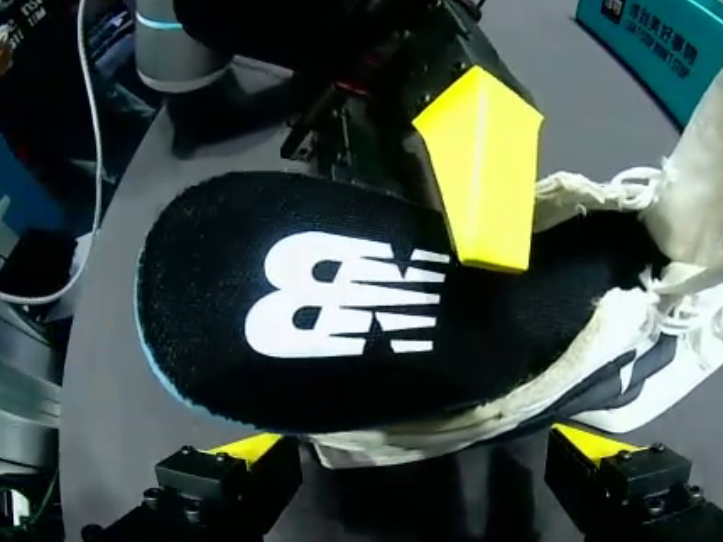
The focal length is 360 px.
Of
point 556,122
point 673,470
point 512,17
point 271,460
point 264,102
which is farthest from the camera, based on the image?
point 512,17

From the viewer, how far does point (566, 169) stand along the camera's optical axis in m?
0.233

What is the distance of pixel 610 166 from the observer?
9.04 inches

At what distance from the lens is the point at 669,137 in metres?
0.240

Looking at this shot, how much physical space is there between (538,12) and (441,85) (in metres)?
0.570

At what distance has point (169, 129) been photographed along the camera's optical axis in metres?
0.370

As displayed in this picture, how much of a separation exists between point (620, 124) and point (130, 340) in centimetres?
46.0

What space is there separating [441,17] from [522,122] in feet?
0.145

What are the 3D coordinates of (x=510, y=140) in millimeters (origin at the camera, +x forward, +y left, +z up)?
(71, -32, 30)

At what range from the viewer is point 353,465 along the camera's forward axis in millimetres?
159

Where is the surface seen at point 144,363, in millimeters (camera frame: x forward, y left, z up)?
(215, 157, -60)

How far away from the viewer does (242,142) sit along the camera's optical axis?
1.029 feet

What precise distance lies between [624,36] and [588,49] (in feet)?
0.188

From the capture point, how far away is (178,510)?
0.057 meters

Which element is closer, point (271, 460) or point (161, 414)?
point (271, 460)

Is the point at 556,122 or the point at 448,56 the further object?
the point at 556,122

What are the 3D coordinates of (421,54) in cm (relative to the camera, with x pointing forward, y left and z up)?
(8.8, -1.4, 6.2)

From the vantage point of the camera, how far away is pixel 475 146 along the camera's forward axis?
68 mm

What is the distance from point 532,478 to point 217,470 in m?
0.149

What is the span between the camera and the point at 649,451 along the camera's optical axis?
65mm

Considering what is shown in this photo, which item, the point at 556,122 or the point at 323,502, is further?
the point at 556,122

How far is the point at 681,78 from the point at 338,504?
475 mm

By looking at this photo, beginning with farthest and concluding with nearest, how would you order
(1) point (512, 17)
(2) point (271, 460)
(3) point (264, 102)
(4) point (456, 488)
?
1. (1) point (512, 17)
2. (3) point (264, 102)
3. (4) point (456, 488)
4. (2) point (271, 460)
